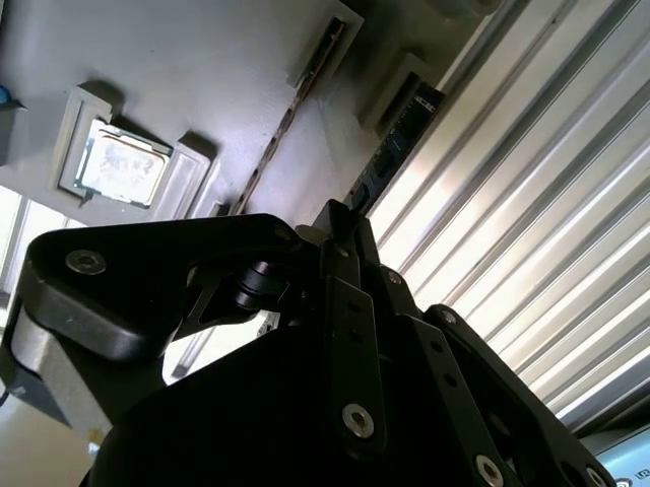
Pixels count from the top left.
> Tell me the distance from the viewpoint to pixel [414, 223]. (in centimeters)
22.0 centimeters
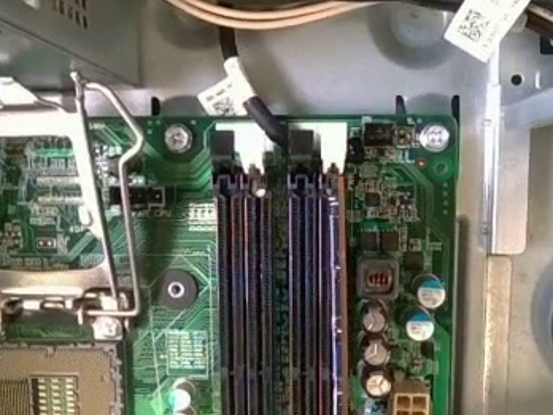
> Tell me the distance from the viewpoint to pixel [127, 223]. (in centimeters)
16.9 centimeters
